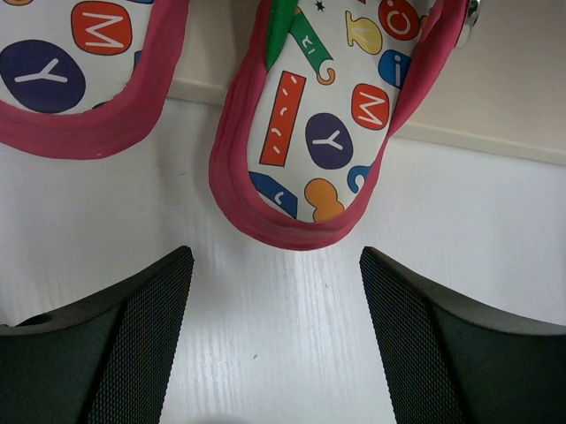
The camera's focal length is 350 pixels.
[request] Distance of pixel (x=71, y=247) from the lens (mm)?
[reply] 180
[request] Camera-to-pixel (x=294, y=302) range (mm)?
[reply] 220
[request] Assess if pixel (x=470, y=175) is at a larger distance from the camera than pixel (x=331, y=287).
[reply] yes
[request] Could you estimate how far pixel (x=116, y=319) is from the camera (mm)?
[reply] 81
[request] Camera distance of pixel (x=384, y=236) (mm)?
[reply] 244
